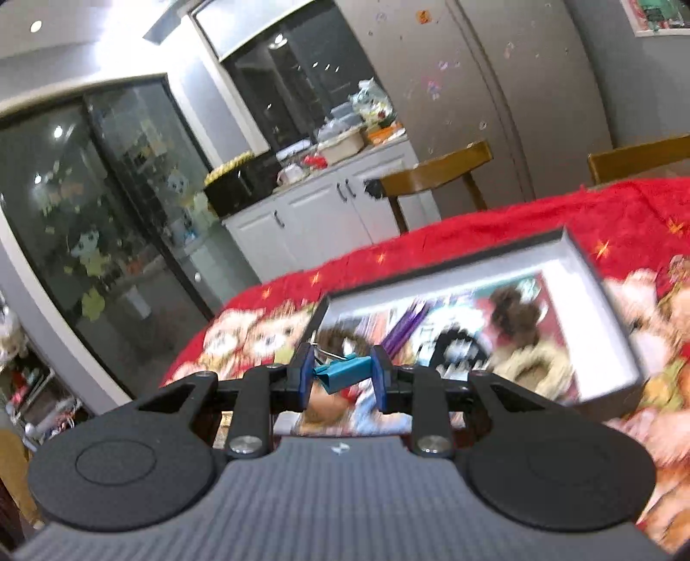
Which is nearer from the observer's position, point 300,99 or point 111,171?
point 111,171

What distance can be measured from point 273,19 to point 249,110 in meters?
0.795

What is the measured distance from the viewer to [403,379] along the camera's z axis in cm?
9.7

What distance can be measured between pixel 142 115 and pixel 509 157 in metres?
2.421

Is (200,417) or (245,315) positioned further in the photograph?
(245,315)

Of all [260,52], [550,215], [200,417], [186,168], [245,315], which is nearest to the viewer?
[200,417]

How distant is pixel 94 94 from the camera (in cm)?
141.8

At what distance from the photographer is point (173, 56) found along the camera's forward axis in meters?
2.030

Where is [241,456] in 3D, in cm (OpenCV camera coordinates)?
(-1.9, 3.5, 5.3)

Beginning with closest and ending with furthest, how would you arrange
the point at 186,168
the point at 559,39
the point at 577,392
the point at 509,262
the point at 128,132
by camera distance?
1. the point at 577,392
2. the point at 509,262
3. the point at 559,39
4. the point at 128,132
5. the point at 186,168

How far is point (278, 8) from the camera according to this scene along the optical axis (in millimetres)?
1724

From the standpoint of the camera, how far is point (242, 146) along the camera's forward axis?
2.432 metres

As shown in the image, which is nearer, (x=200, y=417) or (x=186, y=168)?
(x=200, y=417)

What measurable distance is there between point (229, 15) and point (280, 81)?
758 millimetres

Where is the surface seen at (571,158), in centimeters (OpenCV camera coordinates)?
(100.9, -51.0, 108.2)

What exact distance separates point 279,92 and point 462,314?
2.421 metres

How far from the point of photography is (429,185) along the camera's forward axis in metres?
1.076

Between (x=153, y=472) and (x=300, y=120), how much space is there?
99.95 inches

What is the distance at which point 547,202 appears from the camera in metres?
0.419

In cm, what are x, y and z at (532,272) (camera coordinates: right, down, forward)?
(21.4, -0.3, 31.6)

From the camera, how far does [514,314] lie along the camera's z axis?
246 mm

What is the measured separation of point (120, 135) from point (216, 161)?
0.935m

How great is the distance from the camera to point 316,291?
1.861 ft
